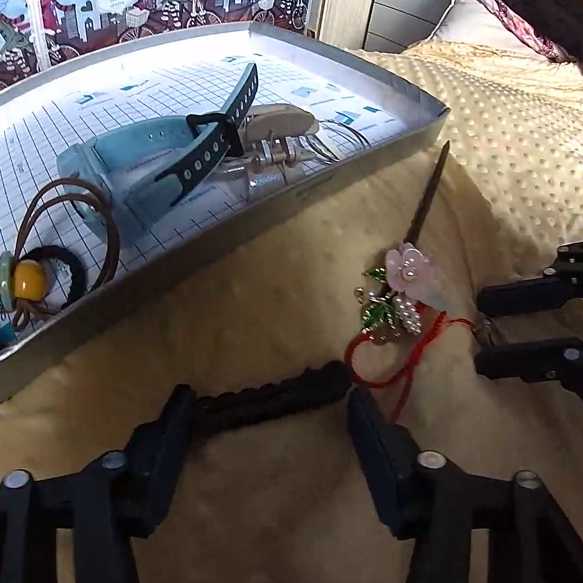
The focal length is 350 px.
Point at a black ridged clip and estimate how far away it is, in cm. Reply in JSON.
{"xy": [272, 401], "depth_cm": 11.1}
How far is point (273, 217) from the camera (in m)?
0.15
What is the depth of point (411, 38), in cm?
82.0
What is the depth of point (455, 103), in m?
0.27
